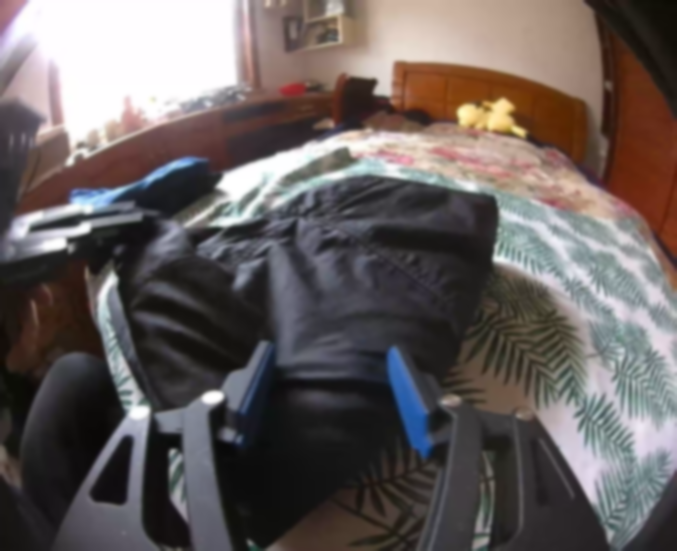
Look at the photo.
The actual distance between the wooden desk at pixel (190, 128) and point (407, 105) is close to 1429 millimetres.
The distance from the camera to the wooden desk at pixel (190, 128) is 934 millimetres.
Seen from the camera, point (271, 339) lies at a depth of 142 millimetres.
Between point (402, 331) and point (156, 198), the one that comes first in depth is point (402, 331).
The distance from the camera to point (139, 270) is 141 millimetres.
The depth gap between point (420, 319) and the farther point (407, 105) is 1341 millimetres.
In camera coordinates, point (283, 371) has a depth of 122 millimetres.
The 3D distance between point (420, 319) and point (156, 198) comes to 515 millimetres.
